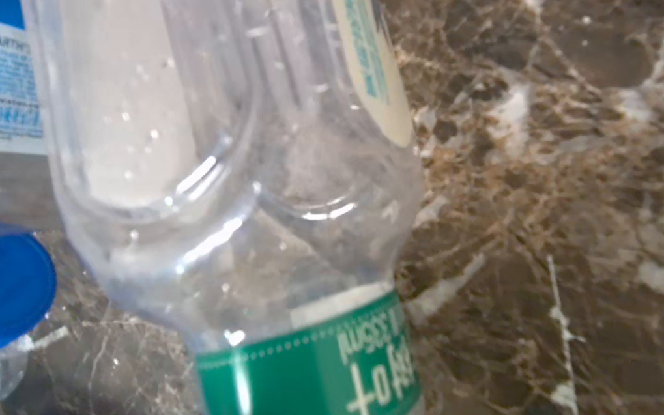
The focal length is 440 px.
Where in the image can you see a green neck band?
[312, 391]

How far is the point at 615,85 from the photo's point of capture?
0.086 meters

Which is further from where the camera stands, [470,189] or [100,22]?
[470,189]

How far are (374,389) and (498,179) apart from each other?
0.052 m

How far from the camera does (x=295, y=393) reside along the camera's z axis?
7.0cm

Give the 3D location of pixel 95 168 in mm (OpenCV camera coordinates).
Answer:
(-37, -6, 73)

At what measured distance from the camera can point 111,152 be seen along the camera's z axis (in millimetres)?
72

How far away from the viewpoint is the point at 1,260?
0.431 feet

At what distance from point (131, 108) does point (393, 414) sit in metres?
0.063

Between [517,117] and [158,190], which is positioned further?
[517,117]

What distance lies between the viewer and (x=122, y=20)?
0.240 feet

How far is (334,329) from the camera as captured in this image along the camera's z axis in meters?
0.071

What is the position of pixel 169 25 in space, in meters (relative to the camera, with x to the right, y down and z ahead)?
(-0.026, -0.027, 0.071)

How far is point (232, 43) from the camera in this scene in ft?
0.225

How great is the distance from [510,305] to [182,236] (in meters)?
0.071

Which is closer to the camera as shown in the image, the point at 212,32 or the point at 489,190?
the point at 212,32

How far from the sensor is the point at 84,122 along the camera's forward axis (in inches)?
2.91

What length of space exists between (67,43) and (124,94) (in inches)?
0.55
